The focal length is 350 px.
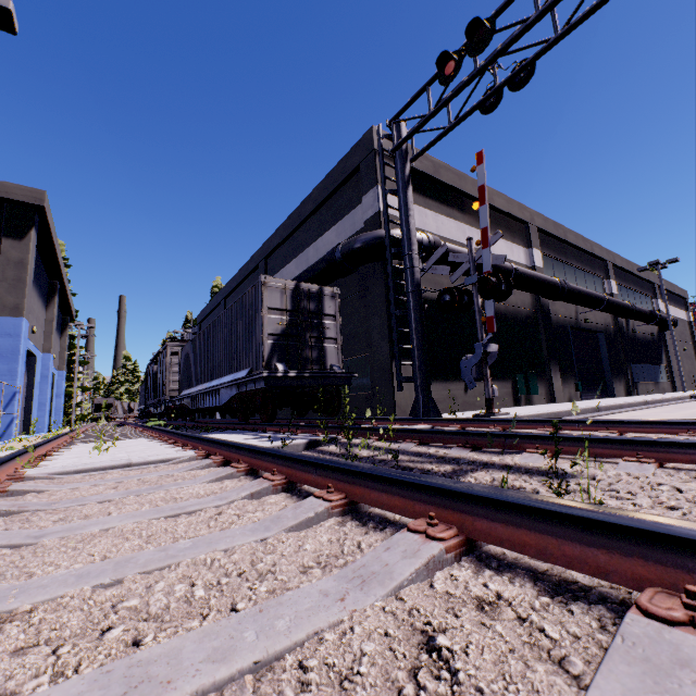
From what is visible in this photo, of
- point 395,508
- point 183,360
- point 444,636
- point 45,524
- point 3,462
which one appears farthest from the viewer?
point 183,360

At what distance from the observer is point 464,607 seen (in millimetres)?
1066

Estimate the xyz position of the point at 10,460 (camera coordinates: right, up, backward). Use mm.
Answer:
(-3749, -1250, -3863)

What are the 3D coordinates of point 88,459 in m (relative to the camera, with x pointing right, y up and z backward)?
(-3.54, -1.52, -4.75)

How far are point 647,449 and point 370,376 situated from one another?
10.3 m

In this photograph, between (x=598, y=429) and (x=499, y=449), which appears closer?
(x=499, y=449)

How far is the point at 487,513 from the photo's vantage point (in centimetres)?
139

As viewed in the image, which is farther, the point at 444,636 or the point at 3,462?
the point at 3,462

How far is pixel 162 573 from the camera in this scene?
1.38 m

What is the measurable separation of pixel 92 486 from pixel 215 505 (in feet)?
5.52

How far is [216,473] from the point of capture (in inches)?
125

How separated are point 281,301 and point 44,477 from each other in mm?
6737

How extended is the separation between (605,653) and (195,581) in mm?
1261

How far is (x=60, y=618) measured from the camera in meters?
1.09

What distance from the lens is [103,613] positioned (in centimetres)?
110

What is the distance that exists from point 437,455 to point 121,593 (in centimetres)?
335

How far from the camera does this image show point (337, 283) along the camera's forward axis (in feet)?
49.8

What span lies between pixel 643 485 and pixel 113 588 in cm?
316

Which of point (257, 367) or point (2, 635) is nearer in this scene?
point (2, 635)

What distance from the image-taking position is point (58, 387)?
30.3m

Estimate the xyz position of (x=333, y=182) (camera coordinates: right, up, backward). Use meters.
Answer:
(-0.65, 7.32, -15.36)

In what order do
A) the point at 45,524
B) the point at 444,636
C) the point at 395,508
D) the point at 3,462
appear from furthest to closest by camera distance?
1. the point at 3,462
2. the point at 45,524
3. the point at 395,508
4. the point at 444,636

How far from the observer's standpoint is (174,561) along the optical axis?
4.78 feet
